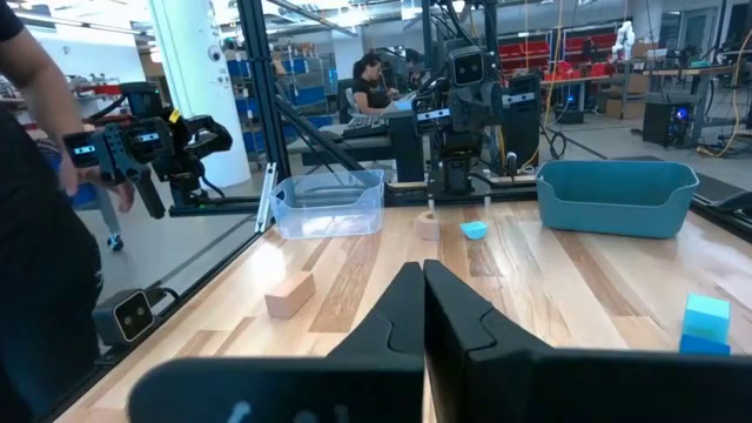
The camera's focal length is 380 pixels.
Which side of the plain tan wood block at (294, 291), left or right, should a spoon go if it must sit between the plain tan wood block at (294, 291) and the dark blue block at (690, 342) in the picture? -> Right.
Working rightmost-first in the camera view, which should be grasped before the other, the plain tan wood block at (294, 291) or the dark blue block at (690, 342)? -> The dark blue block.
